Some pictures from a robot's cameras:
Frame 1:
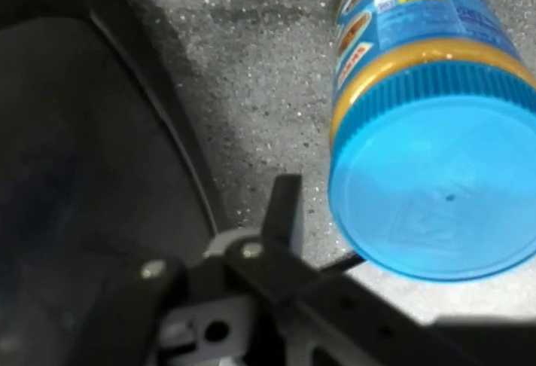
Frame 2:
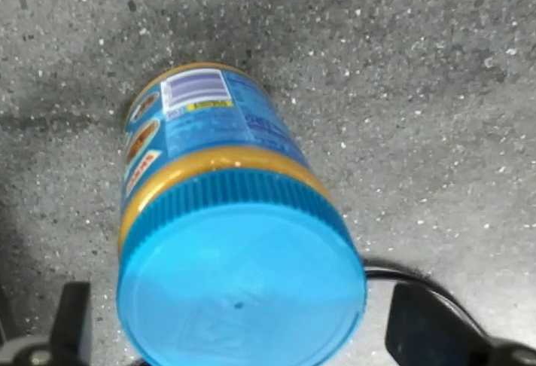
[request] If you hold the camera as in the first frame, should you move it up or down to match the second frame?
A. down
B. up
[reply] B
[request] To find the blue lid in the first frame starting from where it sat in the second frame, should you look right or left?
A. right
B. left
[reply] A
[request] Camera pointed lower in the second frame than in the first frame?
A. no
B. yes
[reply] A
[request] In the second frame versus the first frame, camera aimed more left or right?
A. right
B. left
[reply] A
